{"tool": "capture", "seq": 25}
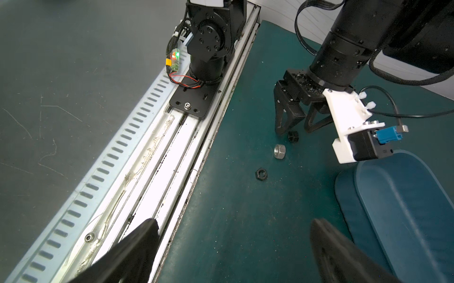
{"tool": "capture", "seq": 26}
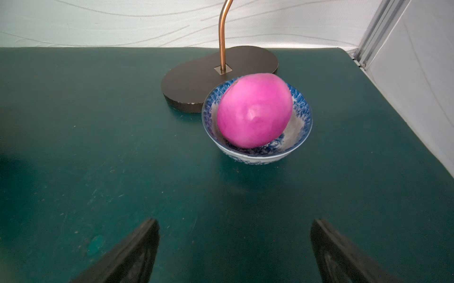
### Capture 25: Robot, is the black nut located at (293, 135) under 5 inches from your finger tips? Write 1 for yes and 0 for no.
0

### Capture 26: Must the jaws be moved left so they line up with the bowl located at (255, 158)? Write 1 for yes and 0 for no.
0

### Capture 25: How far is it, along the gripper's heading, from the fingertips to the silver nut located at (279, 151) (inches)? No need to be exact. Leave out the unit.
8

